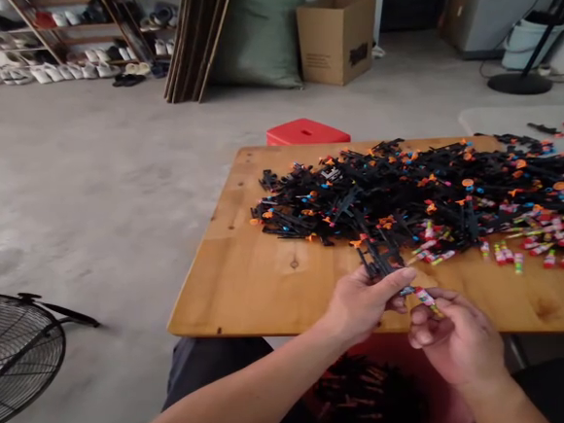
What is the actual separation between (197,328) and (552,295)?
21.81 inches

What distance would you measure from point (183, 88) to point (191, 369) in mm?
2883

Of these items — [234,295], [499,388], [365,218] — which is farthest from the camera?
[365,218]

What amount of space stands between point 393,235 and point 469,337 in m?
0.28

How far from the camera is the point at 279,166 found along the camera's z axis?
79.2 cm

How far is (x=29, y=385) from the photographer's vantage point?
0.91 metres

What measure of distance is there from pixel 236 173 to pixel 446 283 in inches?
23.24

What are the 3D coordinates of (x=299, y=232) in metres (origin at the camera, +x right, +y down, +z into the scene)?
(0.034, 0.053, 0.589)

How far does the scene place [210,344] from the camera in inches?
17.52

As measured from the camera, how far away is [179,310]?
0.50 metres

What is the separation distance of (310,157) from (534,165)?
47.9 cm

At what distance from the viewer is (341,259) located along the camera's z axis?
531 mm

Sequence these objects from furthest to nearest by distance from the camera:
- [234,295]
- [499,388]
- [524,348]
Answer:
1. [524,348]
2. [234,295]
3. [499,388]

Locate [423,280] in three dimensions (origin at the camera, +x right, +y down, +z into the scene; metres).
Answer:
(0.232, 0.148, 0.467)

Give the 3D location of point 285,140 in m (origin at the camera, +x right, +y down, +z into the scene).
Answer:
(0.022, -0.355, 1.282)

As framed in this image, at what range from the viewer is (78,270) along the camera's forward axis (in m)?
1.35

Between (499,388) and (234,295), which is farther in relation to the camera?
(234,295)

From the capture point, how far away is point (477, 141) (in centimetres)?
79.3

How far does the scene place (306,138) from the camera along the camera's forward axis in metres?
1.27

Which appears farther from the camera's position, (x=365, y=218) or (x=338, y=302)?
(x=365, y=218)

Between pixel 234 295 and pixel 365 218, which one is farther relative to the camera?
pixel 365 218

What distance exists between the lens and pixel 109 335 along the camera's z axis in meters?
1.04

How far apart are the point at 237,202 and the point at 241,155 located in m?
0.26
